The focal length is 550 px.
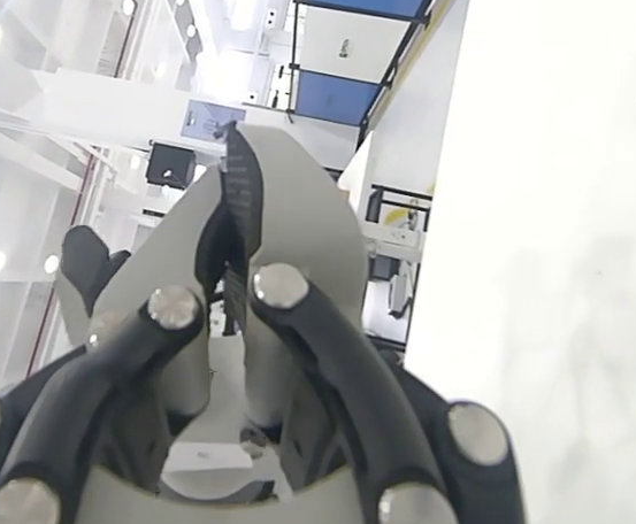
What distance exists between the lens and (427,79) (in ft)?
10.964

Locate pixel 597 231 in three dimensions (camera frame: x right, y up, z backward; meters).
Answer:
(0.150, 0.022, -0.312)

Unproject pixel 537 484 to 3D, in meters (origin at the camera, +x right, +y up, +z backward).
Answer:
(0.117, -0.115, -0.334)

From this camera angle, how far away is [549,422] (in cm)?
33.4

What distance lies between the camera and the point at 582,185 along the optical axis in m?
0.333

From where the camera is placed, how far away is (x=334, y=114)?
536.6 cm

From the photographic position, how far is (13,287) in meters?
7.354

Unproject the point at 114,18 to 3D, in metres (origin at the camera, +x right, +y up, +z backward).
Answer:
(-3.358, 4.121, -7.701)

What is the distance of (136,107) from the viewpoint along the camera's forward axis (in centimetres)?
536.2

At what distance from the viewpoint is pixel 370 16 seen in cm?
373.8

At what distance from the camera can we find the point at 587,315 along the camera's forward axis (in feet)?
1.022

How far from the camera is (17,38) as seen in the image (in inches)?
235.42

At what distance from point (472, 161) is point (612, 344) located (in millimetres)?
276
